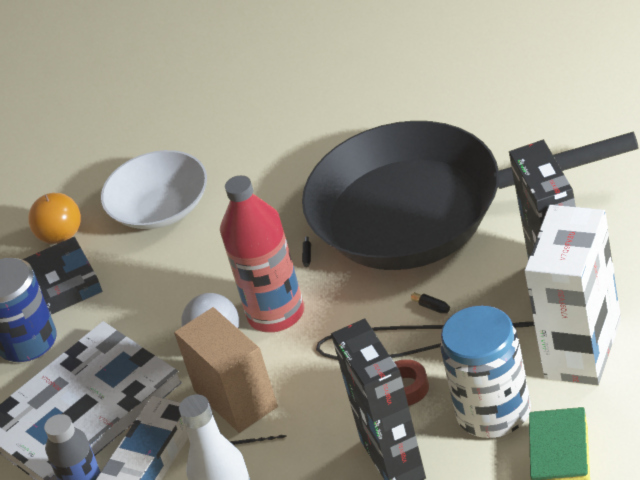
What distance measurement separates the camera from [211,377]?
2483 mm

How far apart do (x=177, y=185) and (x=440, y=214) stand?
1.157 ft

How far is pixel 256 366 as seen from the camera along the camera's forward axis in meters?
2.48

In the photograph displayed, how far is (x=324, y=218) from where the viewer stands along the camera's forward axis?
8.938 ft

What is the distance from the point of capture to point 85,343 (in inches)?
103.85

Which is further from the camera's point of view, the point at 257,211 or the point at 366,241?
the point at 366,241

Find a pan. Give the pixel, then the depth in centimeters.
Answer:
(415, 191), 274.2 centimeters

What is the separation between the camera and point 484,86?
2865mm

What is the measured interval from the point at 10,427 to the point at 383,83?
69.5 centimetres

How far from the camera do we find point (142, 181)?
111.96 inches

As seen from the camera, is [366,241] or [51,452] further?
[366,241]

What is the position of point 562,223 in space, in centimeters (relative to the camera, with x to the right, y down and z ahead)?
(26.0, -1.8, 240.8)

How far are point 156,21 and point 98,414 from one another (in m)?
0.74

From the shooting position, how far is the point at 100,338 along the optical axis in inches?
103.90

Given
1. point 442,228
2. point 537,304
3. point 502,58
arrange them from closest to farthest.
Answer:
point 537,304 → point 442,228 → point 502,58

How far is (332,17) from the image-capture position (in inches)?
119.29

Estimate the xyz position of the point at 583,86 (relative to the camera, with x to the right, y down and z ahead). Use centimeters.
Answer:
(33.2, -19.3, 282.8)

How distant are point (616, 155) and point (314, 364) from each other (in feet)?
1.44
